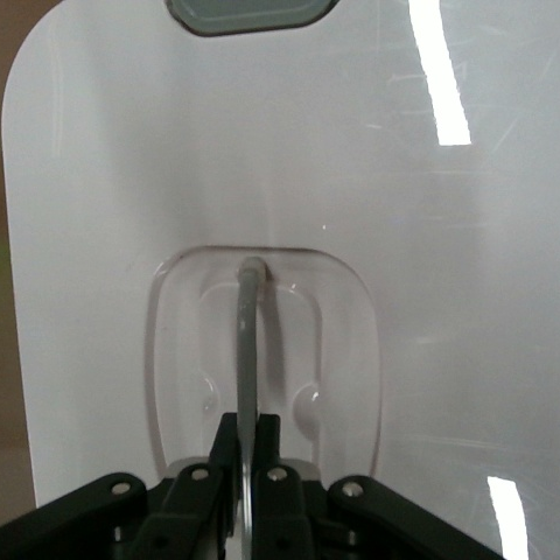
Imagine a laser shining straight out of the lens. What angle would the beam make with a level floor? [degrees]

65°.

